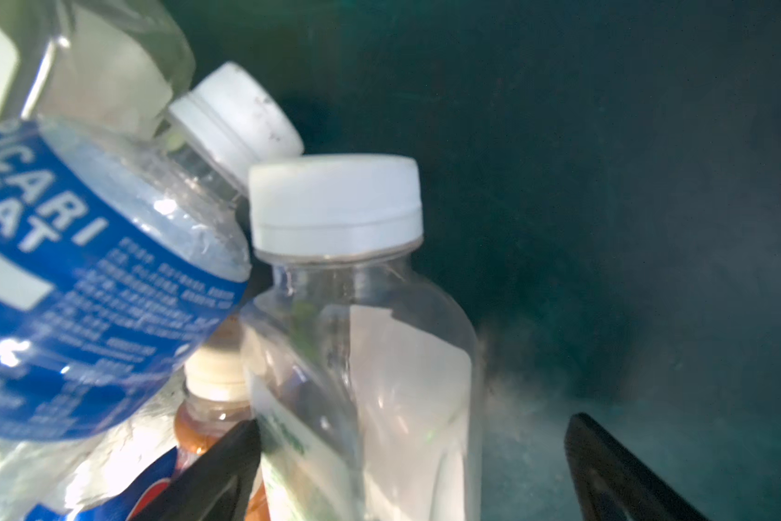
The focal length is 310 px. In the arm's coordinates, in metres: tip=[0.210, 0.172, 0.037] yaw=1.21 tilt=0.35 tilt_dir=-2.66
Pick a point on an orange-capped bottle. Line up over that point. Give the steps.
Orange-capped bottle: pixel (214, 408)
Where the gripper would land: (417, 379)
Gap right in the picture ≈ -0.062 m
Gap up in the picture ≈ 0.001 m
Picture right, in the arm's axes = (cos(yaw), sin(yaw)) = (cos(1.21), sin(1.21)) = (0.353, 0.936)
Picture up, in the arm's axes = (-sin(yaw), cos(yaw)) = (-0.936, 0.353)
Move = gap right × picture right + gap up × picture up = -0.062 × (0.353, 0.936) + 0.001 × (-0.936, 0.353) = (-0.023, -0.058) m
New position = tip + move = (0.210, 0.172) + (-0.023, -0.058) = (0.187, 0.114) m
Distance to move = √((-0.023)² + (-0.058)²) = 0.062 m
Already lined up (within 0.02 m)? 0.062 ≥ 0.02, so no
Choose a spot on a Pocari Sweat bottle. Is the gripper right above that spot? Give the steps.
Pocari Sweat bottle: pixel (103, 261)
Where the gripper would land: (417, 379)
Gap right in the picture ≈ -0.050 m
Gap up in the picture ≈ 0.056 m
Picture right, in the arm's axes = (cos(yaw), sin(yaw)) = (cos(1.21), sin(1.21)) = (0.353, 0.936)
Picture up, in the arm's axes = (-sin(yaw), cos(yaw)) = (-0.936, 0.353)
Move = gap right × picture right + gap up × picture up = -0.050 × (0.353, 0.936) + 0.056 × (-0.936, 0.353) = (-0.070, -0.027) m
New position = tip + move = (0.210, 0.172) + (-0.070, -0.027) = (0.140, 0.145) m
Distance to move = √((-0.070)² + (-0.027)²) = 0.075 m
Lined up (within 0.02 m)? 0.075 ≥ 0.02, so no
